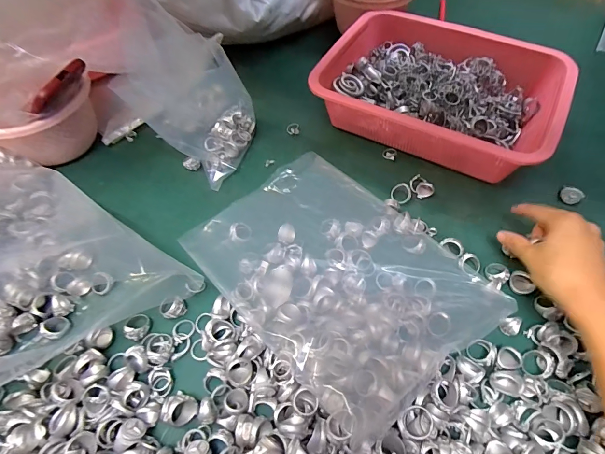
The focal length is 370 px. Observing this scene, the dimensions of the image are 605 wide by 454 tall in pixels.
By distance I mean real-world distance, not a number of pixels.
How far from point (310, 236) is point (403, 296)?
0.124 metres

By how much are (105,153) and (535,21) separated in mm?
810

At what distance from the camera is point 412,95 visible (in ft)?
1.598

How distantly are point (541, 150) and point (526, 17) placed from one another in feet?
1.603

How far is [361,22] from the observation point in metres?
0.536

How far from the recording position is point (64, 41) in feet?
1.652

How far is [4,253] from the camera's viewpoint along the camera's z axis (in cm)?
41.0

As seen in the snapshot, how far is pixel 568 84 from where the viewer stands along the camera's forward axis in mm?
446

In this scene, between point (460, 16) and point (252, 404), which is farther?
point (460, 16)

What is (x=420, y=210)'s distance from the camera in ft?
1.456

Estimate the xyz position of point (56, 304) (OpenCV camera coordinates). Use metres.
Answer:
(-0.254, 0.079, 0.385)

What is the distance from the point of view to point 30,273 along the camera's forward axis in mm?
398

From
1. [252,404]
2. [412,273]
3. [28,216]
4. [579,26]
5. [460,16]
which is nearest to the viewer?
[252,404]

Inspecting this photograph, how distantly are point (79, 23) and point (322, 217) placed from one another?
42.3cm

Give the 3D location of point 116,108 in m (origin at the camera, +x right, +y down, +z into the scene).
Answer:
(-0.267, -0.170, 0.533)

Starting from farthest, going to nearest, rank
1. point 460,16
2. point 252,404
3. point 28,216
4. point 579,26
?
point 460,16 → point 579,26 → point 28,216 → point 252,404

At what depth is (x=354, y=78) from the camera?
1.681 ft

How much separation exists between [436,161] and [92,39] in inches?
19.54

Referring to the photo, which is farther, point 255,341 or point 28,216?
point 28,216

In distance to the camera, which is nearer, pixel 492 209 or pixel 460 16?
pixel 492 209

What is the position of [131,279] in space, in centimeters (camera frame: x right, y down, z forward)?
(-18.2, 5.6, 39.5)

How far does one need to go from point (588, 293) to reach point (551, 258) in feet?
0.129

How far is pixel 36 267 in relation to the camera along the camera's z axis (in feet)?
1.313
